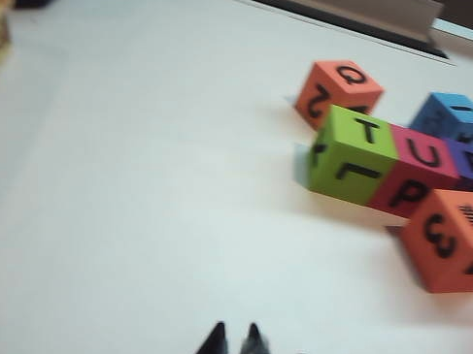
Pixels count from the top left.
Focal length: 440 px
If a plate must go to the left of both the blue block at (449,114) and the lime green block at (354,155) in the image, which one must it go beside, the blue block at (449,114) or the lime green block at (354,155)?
the lime green block
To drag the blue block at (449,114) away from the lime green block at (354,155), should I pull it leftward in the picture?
no
